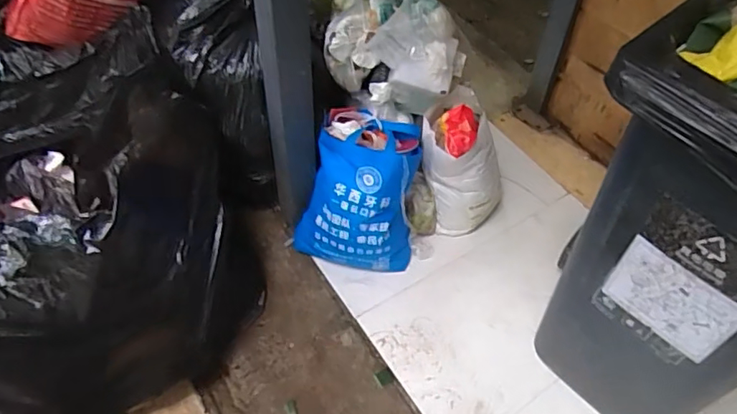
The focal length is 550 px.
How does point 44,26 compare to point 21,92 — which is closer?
point 21,92

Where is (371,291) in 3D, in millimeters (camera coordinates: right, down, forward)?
(12, 229, 1532)

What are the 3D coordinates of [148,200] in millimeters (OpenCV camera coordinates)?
(-440, -17, 1170)

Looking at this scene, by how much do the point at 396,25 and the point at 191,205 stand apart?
0.712m

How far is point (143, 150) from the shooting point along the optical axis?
3.830ft

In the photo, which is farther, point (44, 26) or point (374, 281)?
point (44, 26)

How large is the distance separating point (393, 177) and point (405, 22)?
457mm

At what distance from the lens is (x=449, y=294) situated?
60.03 inches

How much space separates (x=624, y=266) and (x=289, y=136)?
88.0 cm

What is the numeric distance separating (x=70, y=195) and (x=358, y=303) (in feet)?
2.367

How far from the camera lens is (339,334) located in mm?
1440

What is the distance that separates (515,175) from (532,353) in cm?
68.0

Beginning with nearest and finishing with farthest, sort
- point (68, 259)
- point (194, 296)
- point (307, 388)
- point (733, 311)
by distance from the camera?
point (733, 311), point (68, 259), point (194, 296), point (307, 388)

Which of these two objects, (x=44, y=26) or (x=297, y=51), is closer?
(x=297, y=51)

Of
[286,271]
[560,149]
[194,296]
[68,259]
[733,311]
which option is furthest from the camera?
[560,149]

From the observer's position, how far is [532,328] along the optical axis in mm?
1438

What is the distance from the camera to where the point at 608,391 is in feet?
3.921

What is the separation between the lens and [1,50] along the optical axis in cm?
212.1

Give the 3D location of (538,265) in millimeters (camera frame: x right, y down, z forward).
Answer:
(498, 171, 1574)

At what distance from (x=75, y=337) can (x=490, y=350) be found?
0.908 metres

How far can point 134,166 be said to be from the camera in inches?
45.04

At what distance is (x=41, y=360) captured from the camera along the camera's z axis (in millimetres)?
1134

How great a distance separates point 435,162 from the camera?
1493 millimetres
